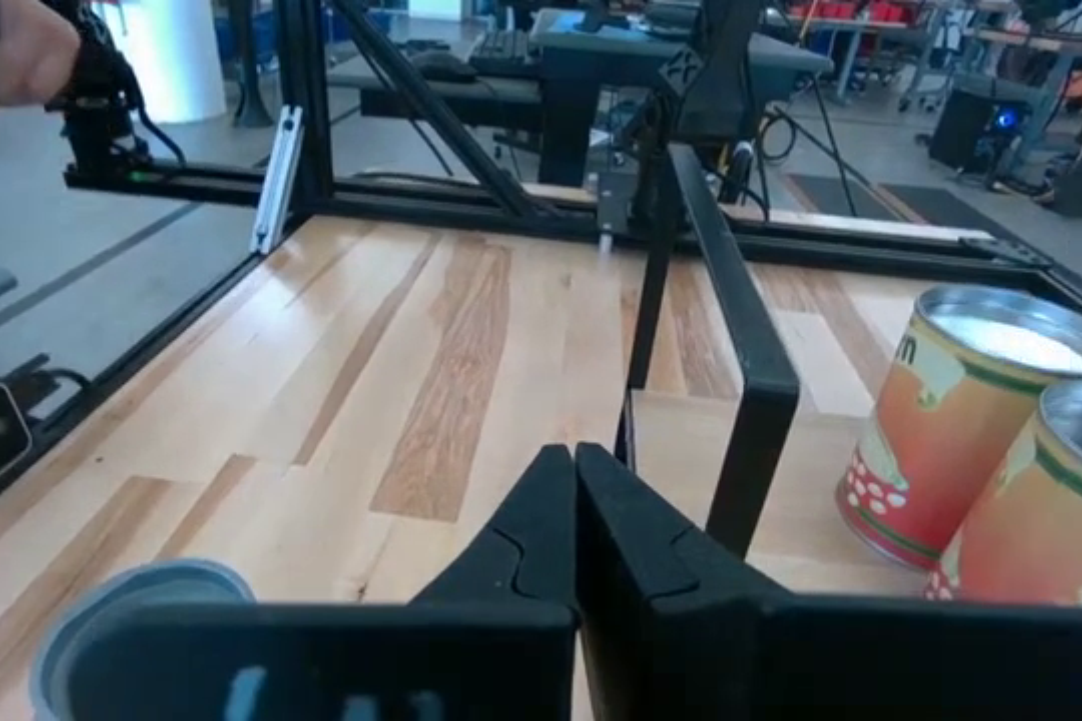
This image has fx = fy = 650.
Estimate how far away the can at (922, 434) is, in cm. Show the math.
Actual size ≈ 11.6 cm
Endpoints: (842, 514), (1052, 305)
Size in pixels = √((1052 - 842)² + (514 - 305)²) = 296 px
Distance = focal length × actual size / size in pixels = 650 × 11.6 / 296 = 25.5 cm
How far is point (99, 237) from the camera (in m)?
2.76
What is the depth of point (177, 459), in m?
0.36
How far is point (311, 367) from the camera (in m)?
0.45
